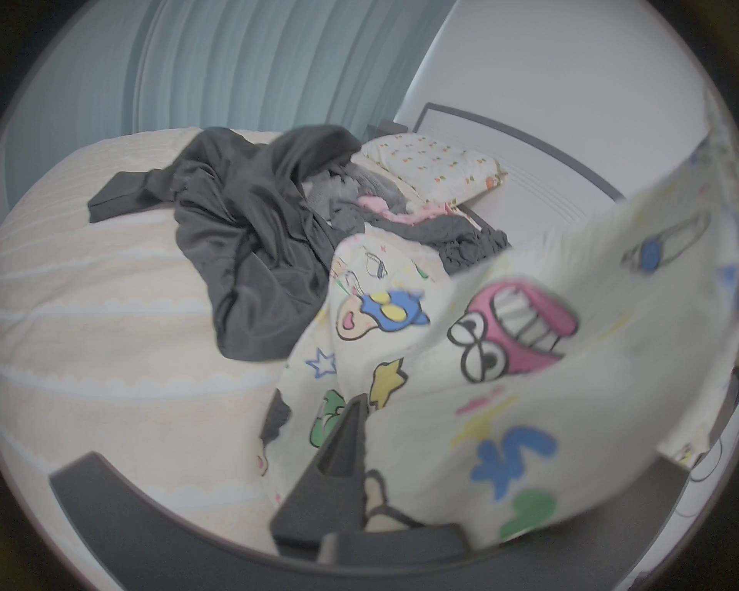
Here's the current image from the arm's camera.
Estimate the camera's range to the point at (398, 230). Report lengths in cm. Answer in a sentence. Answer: Along the camera's viewing axis, the point at (398, 230) is 38.7 cm out.
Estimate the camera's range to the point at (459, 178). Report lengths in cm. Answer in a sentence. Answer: Along the camera's viewing axis, the point at (459, 178) is 65.4 cm out.
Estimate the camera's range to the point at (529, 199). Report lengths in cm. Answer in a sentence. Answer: Along the camera's viewing axis, the point at (529, 199) is 60.0 cm out.
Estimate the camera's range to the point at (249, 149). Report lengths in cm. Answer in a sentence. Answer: Along the camera's viewing axis, the point at (249, 149) is 17.6 cm out.
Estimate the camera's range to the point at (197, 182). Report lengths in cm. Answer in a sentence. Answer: Along the camera's viewing axis, the point at (197, 182) is 15.5 cm out.
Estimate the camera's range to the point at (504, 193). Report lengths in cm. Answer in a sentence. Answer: Along the camera's viewing axis, the point at (504, 193) is 67.8 cm out.
